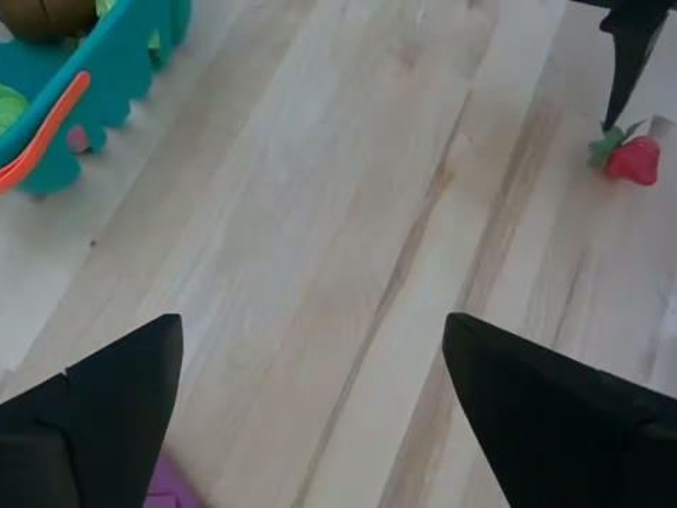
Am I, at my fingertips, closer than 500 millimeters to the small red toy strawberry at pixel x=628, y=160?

Yes

